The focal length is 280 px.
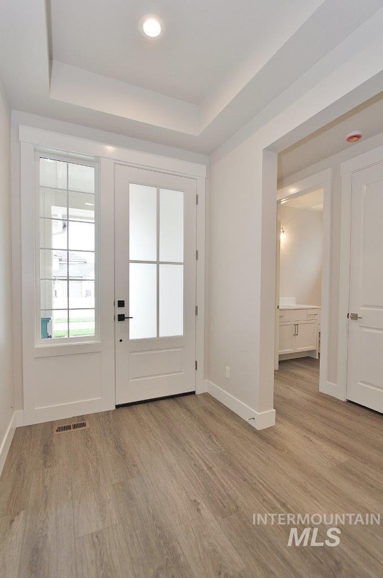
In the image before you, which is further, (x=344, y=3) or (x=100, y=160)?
(x=100, y=160)

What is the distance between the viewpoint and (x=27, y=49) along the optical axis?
1.73m

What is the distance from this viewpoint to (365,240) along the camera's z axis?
283 centimetres

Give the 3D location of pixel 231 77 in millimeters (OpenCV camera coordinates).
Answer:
(312, -1659, 2174)

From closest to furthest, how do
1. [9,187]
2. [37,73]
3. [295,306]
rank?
[37,73]
[9,187]
[295,306]

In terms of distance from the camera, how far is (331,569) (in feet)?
4.00

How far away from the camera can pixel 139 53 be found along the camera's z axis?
6.77 feet

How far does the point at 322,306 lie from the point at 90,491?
2852mm

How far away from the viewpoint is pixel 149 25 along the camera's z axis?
5.89 ft

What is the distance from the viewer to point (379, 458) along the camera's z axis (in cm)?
199

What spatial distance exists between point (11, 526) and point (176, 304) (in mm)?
2055

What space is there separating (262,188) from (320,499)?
86.5 inches

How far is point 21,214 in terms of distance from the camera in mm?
2344

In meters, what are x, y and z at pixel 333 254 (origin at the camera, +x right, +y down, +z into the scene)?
(1.61, -0.39, 3.17)

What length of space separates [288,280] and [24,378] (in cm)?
442

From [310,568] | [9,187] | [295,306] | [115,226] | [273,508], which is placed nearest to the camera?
[310,568]

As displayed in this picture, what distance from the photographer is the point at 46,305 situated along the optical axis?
8.22 feet

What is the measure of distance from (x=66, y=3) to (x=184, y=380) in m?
3.15

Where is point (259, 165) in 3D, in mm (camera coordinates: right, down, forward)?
(581, -1059, 2373)

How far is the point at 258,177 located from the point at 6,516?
2825 mm

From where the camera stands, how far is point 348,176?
2965mm

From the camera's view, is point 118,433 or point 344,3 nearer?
point 344,3
